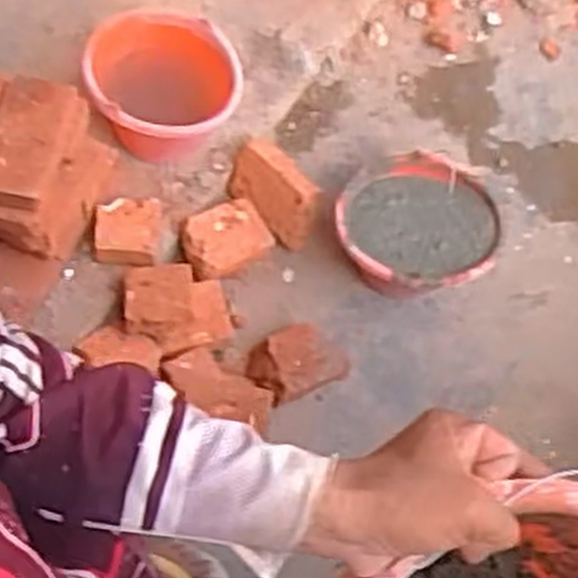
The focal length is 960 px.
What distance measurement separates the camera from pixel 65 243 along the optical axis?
62.26 inches

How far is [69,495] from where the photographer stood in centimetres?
49.3

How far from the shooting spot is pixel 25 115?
1407 mm

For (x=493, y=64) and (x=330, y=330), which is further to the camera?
(x=493, y=64)

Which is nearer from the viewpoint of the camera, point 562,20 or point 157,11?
point 157,11

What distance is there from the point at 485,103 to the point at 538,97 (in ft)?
0.375

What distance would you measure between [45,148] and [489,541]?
42.09 inches

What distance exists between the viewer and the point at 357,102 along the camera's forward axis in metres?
1.899

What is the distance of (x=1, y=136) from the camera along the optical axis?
4.574ft

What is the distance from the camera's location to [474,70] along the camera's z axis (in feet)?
6.437

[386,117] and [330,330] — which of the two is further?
[386,117]

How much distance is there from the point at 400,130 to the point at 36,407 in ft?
4.894

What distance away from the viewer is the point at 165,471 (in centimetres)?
48.1

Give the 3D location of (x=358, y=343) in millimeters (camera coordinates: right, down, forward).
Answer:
(119, 95, 1668)

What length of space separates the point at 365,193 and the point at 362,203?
0.063 feet

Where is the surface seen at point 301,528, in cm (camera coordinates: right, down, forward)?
(0.6, 12.0, 48.1)

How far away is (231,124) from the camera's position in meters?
1.805

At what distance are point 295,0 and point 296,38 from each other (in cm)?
10.9

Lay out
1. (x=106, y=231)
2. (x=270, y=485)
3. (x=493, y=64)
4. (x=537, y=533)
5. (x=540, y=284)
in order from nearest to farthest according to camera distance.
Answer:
(x=270, y=485), (x=537, y=533), (x=106, y=231), (x=540, y=284), (x=493, y=64)

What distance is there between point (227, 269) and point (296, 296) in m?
0.156

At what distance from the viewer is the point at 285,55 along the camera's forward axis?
185.2 centimetres

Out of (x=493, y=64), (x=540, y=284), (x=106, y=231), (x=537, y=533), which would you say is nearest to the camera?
(x=537, y=533)

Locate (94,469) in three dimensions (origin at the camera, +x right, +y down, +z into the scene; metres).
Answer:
(-0.099, 0.092, 0.481)
